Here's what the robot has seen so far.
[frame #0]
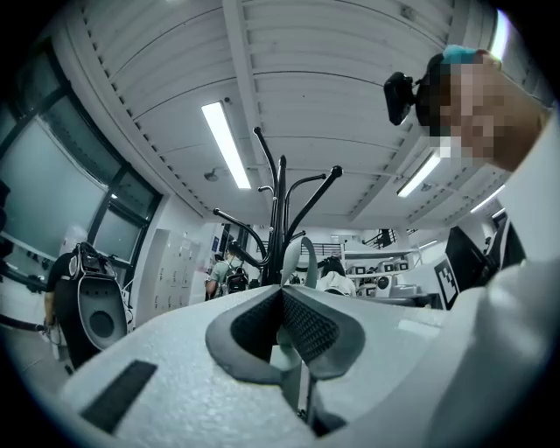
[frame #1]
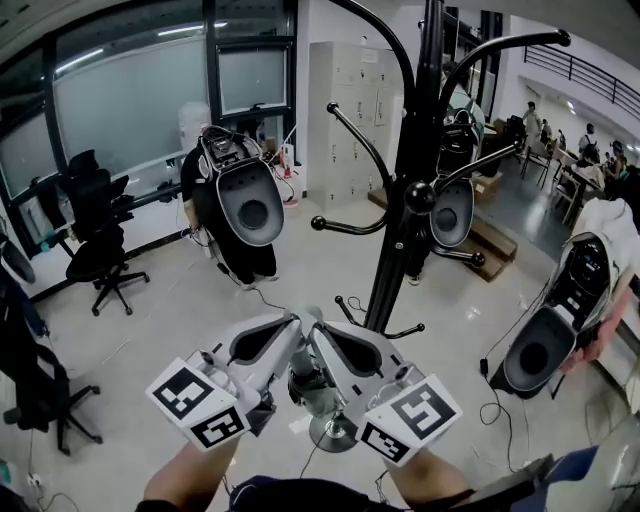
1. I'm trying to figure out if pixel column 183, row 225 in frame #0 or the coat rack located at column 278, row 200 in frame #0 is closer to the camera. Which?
The nearer one is the coat rack located at column 278, row 200 in frame #0.
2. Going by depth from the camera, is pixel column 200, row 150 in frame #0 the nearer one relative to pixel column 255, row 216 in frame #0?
Yes.
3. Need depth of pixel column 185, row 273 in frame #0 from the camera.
It's about 217 cm away.
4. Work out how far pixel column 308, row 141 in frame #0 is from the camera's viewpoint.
156 cm.
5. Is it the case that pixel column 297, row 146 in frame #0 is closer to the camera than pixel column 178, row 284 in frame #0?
Yes.
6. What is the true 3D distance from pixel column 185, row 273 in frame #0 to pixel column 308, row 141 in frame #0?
About 310 cm, straight-line.
